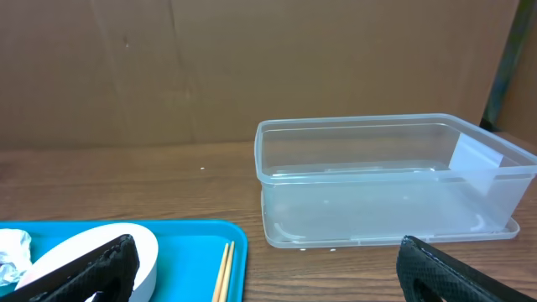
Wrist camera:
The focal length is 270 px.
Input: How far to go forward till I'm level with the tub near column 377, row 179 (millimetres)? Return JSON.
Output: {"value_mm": 172}
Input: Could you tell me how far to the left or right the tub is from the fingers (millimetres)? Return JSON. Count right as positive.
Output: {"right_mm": 115}
